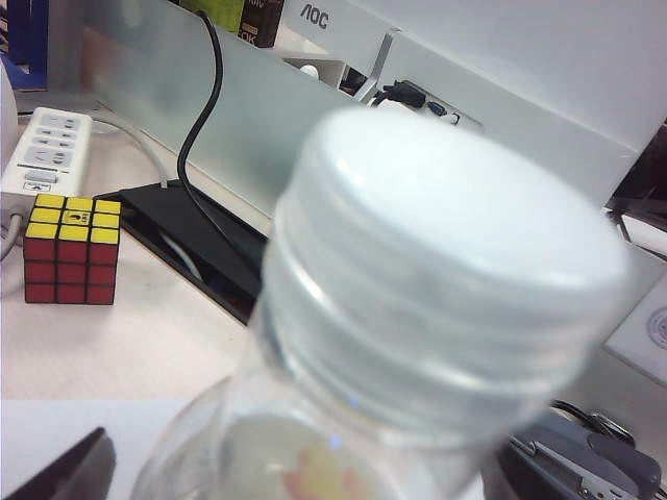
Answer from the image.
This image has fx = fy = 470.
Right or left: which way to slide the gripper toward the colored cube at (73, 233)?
left
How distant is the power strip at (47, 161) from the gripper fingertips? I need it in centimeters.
41.5 cm
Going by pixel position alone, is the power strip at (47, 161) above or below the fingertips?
above
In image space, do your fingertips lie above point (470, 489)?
yes
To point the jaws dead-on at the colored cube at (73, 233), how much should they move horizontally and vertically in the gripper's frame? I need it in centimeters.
left 17.7 cm, then down 8.0 cm
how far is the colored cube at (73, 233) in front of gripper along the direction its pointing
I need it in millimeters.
216 mm
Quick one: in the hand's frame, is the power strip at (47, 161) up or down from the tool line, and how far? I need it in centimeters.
down 7.0 cm
